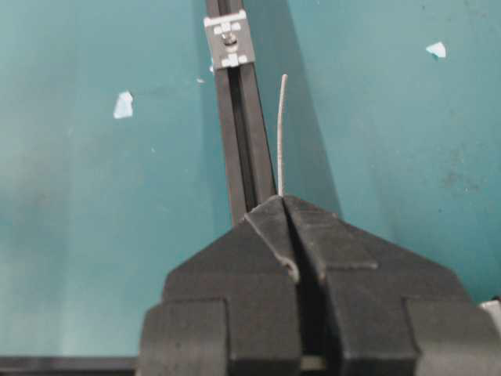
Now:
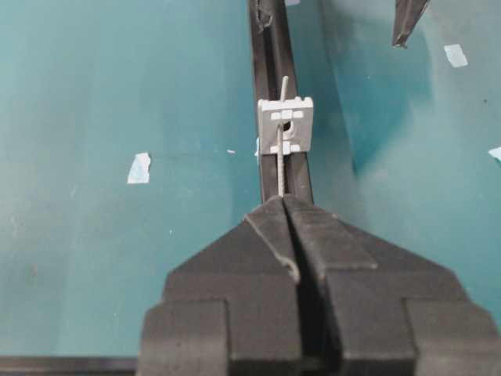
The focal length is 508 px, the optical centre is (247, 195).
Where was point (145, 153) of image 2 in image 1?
[127, 92]
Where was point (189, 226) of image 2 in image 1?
[168, 145]
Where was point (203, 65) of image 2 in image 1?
[171, 12]
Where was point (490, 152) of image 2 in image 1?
[427, 49]
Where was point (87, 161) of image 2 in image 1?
[78, 106]
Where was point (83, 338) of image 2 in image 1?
[88, 242]
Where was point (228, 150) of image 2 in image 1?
[197, 80]
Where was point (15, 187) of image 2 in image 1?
[20, 135]
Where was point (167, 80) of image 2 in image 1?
[141, 30]
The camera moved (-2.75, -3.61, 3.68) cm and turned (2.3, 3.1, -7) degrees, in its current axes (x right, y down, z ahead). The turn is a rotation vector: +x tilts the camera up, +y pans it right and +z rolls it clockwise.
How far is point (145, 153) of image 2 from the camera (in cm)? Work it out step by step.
In image 1: (127, 92)
Lens distortion: small
Corrected for the turn = (127, 92) rotated by (-2.3, -3.1, 7) degrees = (111, 96)
Disparity in y = 96 - 153 = -57 px
Pixels from centre = 96 - 195 = -99 px
Depth = (focal length * move down - pixels from centre * move ahead) / disparity = (508 * (-3.61) - (-99) * 3.68) / (-57) = (-1833.88 - (-364.32)) / (-57) = -1469.56 / (-57) = 25.8 cm
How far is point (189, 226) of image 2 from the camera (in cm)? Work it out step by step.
In image 1: (168, 145)
Lens distortion: small
Corrected for the turn = (168, 145) rotated by (-2.3, -3.1, 7) degrees = (145, 154)
Disparity in y = 154 - 226 = -72 px
Pixels from centre = 154 - 195 = -41 px
Depth = (focal length * move down - pixels from centre * move ahead) / disparity = (508 * (-3.61) - (-41) * 3.68) / (-72) = (-1833.88 - (-150.88)) / (-72) = -1683 / (-72) = 23.4 cm
